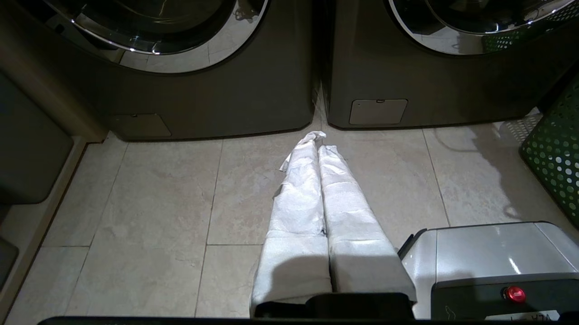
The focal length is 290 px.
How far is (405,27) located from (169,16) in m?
0.552

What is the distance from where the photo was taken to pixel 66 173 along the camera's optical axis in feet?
3.091

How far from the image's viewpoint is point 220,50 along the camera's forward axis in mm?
704

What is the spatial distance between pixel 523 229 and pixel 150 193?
95.5 cm

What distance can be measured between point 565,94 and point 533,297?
533mm

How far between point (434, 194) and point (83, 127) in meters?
1.128

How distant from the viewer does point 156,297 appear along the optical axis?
29.98 inches

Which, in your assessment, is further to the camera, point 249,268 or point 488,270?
point 249,268

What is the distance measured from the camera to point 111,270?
80.6 cm

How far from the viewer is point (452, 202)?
33.10 inches

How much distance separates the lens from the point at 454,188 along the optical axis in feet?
2.835

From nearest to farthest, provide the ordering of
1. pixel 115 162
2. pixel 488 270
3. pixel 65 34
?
pixel 488 270 → pixel 65 34 → pixel 115 162

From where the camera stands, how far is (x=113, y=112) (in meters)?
0.891

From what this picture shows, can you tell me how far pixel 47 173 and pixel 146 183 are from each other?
0.915 feet

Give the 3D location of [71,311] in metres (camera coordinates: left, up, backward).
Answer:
(0.569, -0.380, -0.758)

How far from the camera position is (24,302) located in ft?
2.545

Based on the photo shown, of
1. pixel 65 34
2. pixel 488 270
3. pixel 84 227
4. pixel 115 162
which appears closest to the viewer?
pixel 488 270

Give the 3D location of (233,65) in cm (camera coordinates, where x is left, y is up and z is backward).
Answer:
(14.4, 26.2, -75.3)

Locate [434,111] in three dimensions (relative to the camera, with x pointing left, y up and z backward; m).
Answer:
(-0.454, 0.173, -0.911)

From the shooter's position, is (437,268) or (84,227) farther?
(84,227)

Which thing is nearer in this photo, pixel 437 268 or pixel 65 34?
pixel 437 268

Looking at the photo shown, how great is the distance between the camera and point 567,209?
2.518 ft

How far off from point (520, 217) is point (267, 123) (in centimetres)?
78.7
